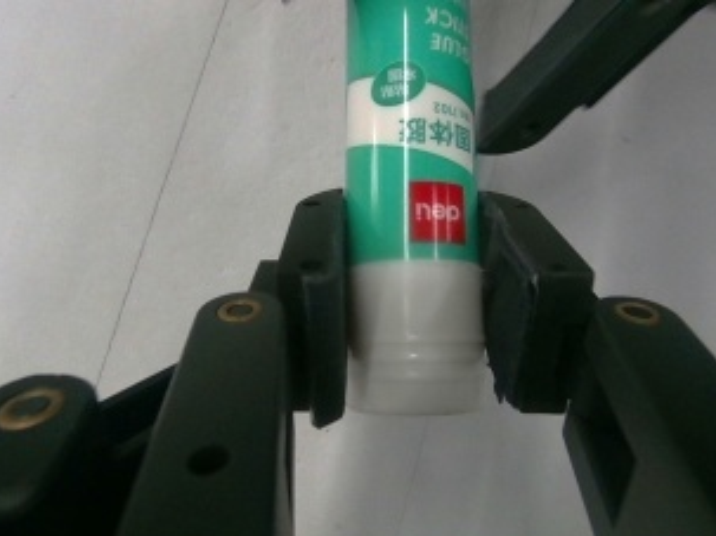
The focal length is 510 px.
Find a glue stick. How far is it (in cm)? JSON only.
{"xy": [414, 336], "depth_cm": 7.6}
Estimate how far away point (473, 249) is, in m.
0.08
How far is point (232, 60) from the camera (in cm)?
15.5
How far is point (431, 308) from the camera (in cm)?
7.7
